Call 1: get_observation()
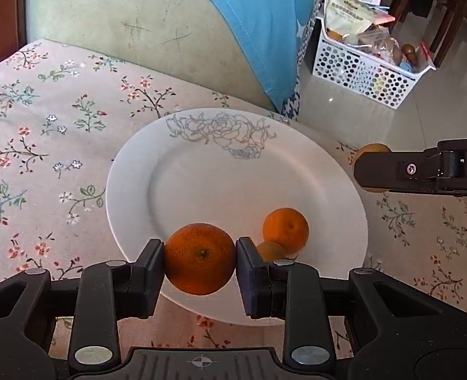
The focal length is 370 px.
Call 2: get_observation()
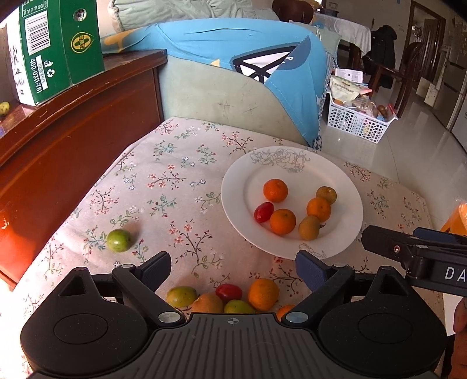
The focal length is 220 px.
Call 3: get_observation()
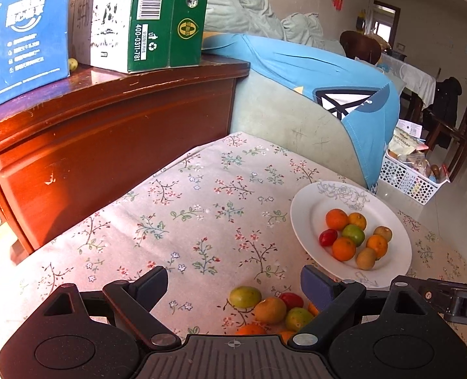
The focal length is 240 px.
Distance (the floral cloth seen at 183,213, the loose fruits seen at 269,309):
17.3 cm
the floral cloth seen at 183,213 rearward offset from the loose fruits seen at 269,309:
11.7 cm
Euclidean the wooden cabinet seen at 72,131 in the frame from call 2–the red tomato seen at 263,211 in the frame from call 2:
29.4 cm
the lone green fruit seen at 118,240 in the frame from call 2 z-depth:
22.6 cm
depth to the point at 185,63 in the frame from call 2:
34.8 cm
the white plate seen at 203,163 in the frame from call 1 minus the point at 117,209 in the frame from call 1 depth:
6.0 cm
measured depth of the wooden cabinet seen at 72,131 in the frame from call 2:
24.1 cm
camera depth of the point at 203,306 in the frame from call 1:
21.5 cm
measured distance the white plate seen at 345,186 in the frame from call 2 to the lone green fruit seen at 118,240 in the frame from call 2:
32.2 cm
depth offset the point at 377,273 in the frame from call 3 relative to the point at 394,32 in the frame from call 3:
-269.9 cm
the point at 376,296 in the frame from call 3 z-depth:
8.0 cm
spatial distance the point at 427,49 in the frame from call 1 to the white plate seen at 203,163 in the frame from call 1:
117.5 cm
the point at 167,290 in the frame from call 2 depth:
21.5 cm
